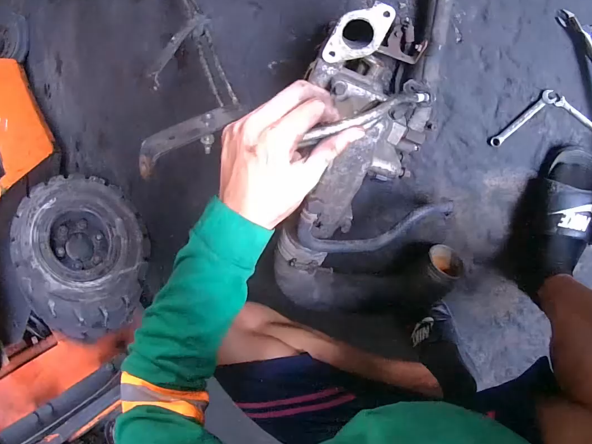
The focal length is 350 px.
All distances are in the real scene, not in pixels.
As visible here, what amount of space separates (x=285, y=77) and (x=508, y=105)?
0.396 m

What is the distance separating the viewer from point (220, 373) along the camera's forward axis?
0.482 meters

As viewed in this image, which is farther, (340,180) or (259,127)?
(340,180)

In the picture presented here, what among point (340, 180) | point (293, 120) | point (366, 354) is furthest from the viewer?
point (366, 354)

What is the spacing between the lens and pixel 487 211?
0.531m

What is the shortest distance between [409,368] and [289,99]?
1.562 ft

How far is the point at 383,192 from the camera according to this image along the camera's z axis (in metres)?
0.597

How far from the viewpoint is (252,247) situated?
0.304 metres

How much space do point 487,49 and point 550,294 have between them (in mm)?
391

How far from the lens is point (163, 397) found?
0.294m

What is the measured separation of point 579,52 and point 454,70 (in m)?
0.214

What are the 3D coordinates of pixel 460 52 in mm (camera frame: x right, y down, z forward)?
(242, -264, 443)

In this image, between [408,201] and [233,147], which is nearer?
[233,147]

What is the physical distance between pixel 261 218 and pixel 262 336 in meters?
0.269

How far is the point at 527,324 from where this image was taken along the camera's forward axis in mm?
588

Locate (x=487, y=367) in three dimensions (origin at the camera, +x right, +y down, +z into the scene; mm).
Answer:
(437, 364, 687)

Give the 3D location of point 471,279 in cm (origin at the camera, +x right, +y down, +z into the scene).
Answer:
(33.5, 11.8, 60.2)

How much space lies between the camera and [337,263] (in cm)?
58.2

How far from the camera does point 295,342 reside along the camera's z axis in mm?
514

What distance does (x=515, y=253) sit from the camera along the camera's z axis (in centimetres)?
54.2

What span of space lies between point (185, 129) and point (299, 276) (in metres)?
0.309

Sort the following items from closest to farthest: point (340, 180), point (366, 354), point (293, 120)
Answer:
point (293, 120), point (340, 180), point (366, 354)

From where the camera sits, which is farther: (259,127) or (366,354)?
(366,354)
